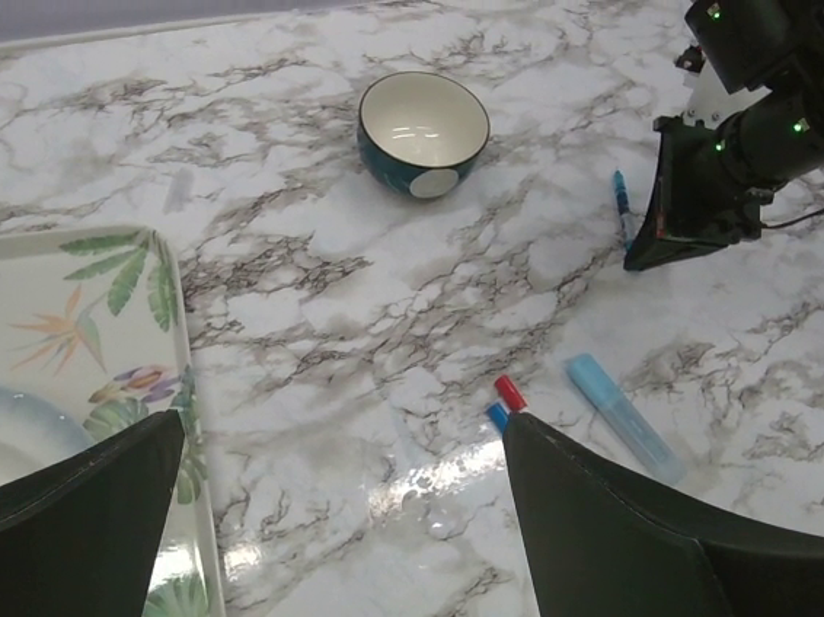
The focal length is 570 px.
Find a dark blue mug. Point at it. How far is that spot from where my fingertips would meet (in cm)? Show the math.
Where the fingertips would meet: at (343, 428), depth ≈ 14.9 cm
Dark blue mug: at (424, 127), depth ≈ 52.4 cm
Forward = object depth − fingertip depth = 52.4 − 14.9 = 37.5 cm
Right of the fingertips ≈ 5.8 cm
Down from the fingertips ≈ -23.0 cm
Distance = √(forward² + right² + down²) = √(37.5² + 5.8² + (-23.0)²) = 44.4 cm
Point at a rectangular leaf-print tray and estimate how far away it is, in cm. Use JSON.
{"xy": [67, 319], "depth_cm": 42.3}
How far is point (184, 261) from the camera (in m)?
0.47
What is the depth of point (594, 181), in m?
0.56
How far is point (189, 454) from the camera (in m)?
0.39
